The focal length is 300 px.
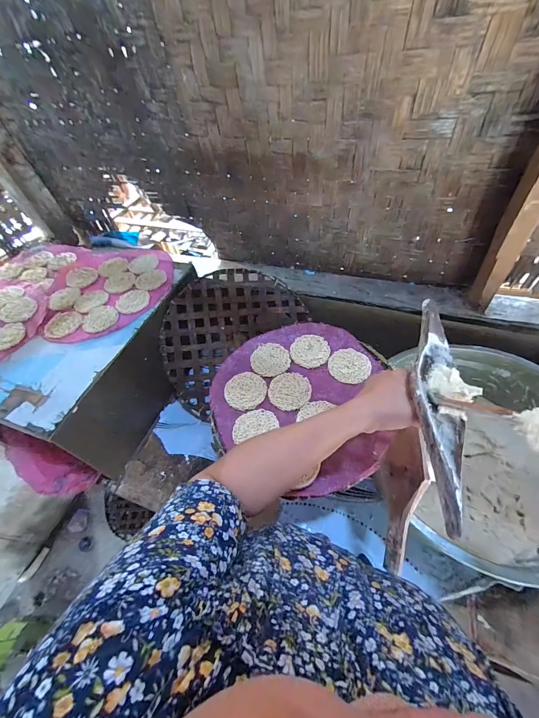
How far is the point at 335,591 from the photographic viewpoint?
0.888 feet

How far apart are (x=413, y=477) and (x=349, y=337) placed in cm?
32.3

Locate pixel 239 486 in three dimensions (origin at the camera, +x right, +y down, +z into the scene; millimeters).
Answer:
(-35, 145, 340)

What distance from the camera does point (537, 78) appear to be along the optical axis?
1.610 ft

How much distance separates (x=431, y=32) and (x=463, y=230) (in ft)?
1.245

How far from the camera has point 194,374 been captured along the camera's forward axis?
0.755 m

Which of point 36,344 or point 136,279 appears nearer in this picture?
point 36,344

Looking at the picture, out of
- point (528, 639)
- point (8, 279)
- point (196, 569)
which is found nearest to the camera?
point (196, 569)

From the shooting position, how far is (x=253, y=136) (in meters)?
0.699

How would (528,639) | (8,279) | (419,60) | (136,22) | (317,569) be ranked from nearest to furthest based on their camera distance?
(317,569) < (528,639) < (419,60) < (136,22) < (8,279)

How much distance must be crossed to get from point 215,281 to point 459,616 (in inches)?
31.89

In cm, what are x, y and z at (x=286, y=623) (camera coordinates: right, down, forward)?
(1.2, 18.6, 20.9)

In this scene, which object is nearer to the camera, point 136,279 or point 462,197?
point 462,197

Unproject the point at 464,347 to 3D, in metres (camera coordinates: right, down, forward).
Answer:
(0.426, -0.025, 0.653)

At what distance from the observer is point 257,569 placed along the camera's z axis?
0.823 ft

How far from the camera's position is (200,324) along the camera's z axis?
2.441ft

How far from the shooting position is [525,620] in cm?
47.4

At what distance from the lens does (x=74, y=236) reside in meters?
1.226

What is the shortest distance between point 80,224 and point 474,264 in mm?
1401

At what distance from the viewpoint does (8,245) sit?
106.6cm

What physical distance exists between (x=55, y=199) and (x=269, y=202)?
865mm

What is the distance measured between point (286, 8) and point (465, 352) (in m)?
0.727

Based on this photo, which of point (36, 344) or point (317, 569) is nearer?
point (317, 569)
